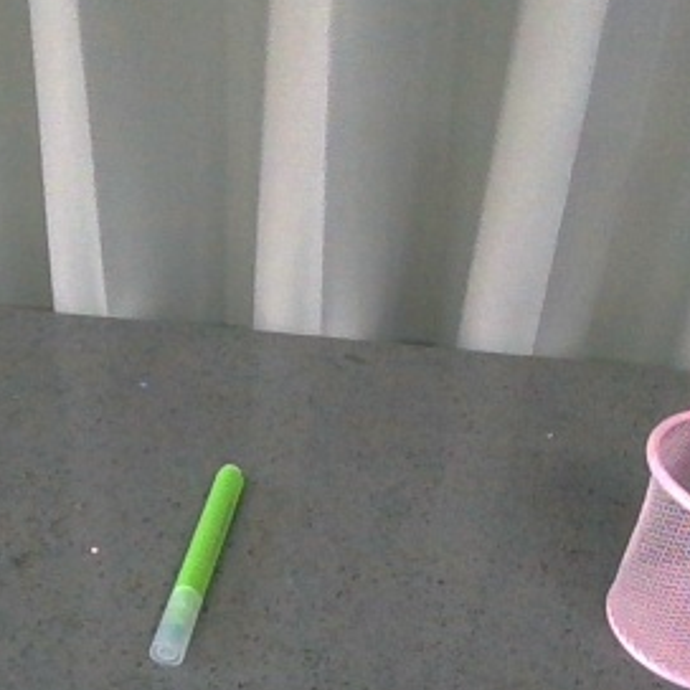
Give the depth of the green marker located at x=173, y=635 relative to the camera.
~457 millimetres.
